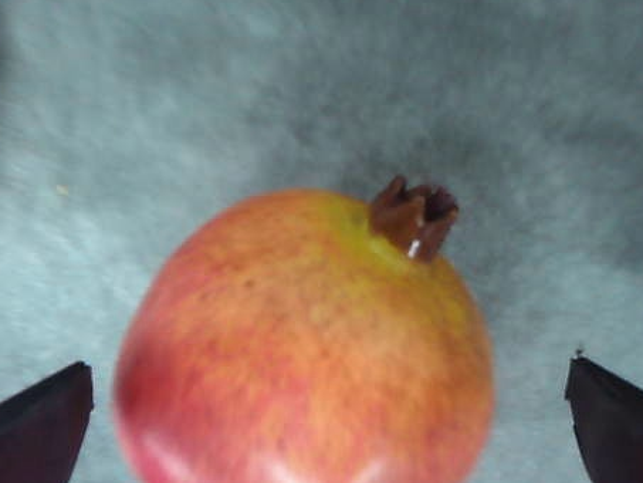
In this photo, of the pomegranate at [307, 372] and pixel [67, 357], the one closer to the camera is the pomegranate at [307, 372].
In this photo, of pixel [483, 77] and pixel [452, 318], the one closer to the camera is pixel [452, 318].
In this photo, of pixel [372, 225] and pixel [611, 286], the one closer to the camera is pixel [372, 225].
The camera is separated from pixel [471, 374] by 119 mm.
